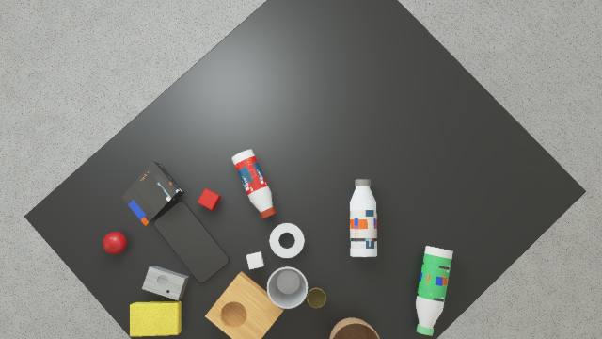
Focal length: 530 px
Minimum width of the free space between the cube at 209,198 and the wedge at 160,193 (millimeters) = 37
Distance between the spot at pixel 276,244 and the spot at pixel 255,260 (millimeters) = 50
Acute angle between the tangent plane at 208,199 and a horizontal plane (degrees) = 0
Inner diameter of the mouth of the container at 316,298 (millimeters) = 35
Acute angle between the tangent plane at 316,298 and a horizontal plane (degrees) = 0
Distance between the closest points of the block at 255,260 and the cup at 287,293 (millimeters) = 28
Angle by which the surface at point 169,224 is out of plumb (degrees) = 90
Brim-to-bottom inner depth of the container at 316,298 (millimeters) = 18
